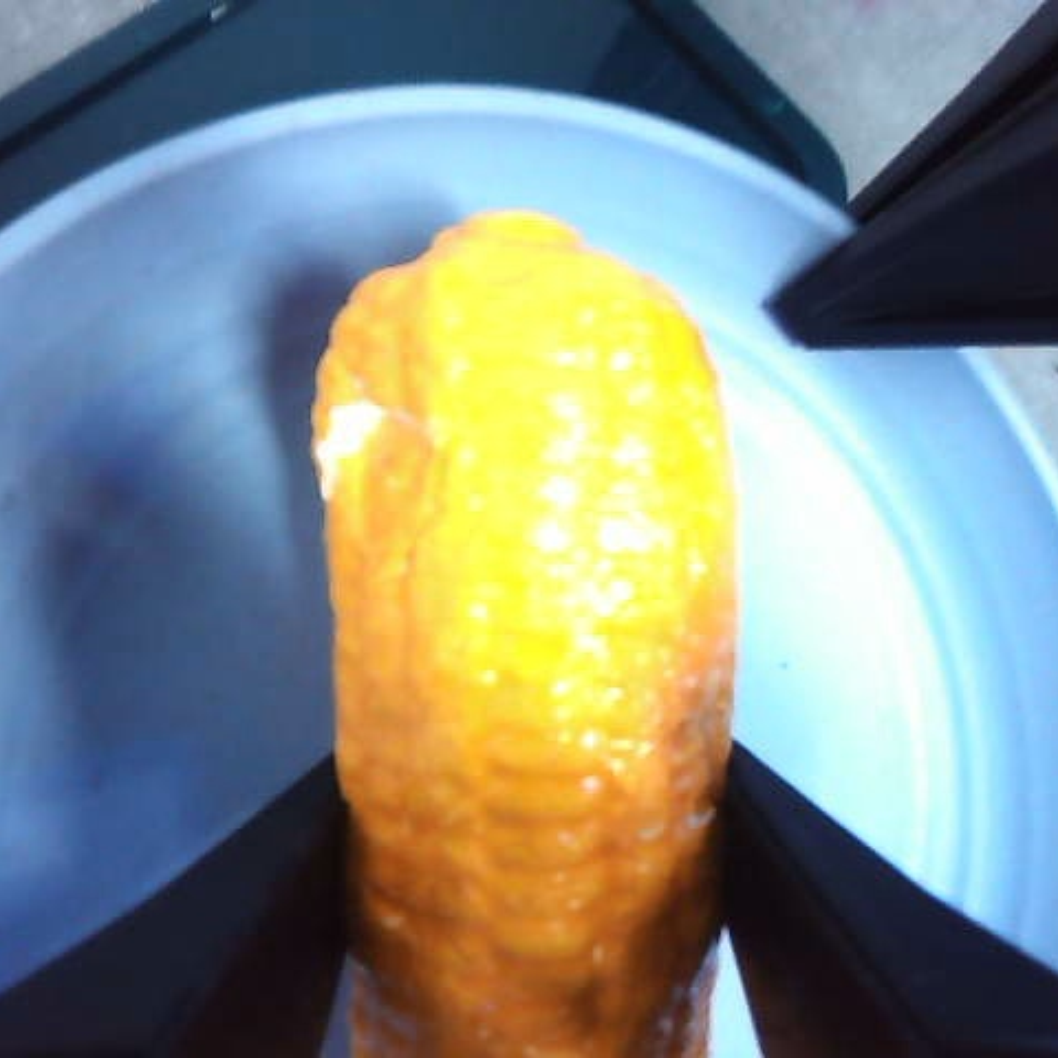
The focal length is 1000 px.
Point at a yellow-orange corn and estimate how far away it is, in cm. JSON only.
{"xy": [527, 664], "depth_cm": 9.0}
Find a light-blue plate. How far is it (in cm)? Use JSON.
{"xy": [18, 620], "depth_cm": 13.1}
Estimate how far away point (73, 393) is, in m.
0.13
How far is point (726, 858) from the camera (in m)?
0.11
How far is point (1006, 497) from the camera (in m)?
0.18
